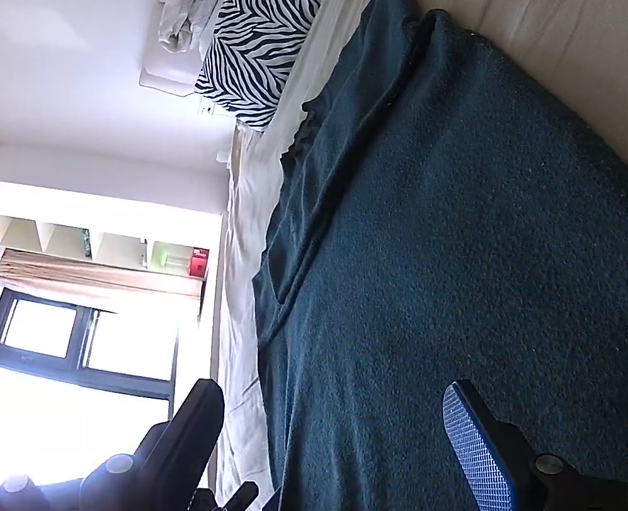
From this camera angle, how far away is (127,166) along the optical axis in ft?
8.014

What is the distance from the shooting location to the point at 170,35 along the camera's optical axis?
1.069 meters

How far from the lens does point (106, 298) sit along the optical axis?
2590mm

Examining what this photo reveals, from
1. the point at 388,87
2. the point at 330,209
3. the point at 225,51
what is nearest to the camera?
the point at 388,87

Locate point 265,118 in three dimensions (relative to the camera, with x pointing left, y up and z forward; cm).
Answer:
(13.5, 37.7, 102.5)

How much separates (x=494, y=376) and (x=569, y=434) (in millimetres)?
46

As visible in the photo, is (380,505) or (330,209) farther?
(330,209)

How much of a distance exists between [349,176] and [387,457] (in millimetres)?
233

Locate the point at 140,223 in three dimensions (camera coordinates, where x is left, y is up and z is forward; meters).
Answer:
(1.143, 0.222, 2.382)

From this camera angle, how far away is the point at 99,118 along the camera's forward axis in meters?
2.182

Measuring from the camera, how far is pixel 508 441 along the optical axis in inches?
2.87

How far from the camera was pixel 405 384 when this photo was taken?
0.687 ft

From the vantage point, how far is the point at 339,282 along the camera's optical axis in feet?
1.085

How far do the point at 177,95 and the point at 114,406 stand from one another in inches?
82.60

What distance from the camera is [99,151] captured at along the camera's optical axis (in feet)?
7.752

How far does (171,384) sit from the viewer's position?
103.61 inches

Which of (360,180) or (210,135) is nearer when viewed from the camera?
(360,180)

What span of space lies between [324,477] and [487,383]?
0.182m

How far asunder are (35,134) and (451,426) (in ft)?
10.022

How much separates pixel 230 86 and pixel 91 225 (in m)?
1.865

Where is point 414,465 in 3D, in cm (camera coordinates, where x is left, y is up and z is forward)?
(-5.3, -11.2, 18.2)

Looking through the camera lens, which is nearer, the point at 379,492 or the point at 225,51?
the point at 379,492

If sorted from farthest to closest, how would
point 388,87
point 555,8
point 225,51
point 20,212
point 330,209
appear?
point 20,212 → point 225,51 → point 330,209 → point 388,87 → point 555,8
